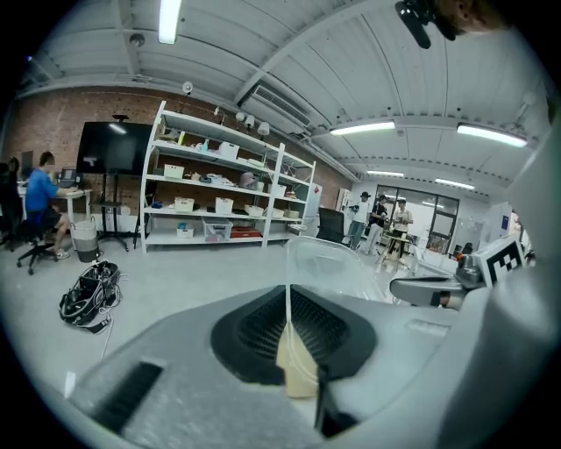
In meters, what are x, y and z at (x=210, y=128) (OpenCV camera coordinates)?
(-1.020, -1.285, 1.492)

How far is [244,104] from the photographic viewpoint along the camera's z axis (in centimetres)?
183.7

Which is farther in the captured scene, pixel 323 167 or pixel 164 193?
pixel 323 167

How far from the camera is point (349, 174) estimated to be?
4.545 metres

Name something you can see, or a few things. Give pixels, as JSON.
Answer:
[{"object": "clear wall", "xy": [323, 258]}]

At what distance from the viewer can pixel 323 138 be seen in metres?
3.119

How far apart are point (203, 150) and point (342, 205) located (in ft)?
14.785

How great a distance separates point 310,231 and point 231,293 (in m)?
2.499

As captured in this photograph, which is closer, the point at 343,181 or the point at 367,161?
the point at 367,161

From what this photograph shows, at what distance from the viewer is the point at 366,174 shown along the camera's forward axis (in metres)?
4.983

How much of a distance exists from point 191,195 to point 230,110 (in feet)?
5.621

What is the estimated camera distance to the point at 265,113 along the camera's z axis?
2.055 m

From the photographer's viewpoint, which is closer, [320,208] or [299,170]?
[320,208]

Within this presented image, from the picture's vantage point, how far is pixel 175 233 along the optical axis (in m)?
1.673

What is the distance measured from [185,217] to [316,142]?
11.973 ft

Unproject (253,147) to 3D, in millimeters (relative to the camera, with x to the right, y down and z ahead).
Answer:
(-537, -1296, 2158)

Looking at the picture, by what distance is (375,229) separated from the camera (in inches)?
121.19

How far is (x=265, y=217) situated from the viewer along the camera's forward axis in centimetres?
231.9
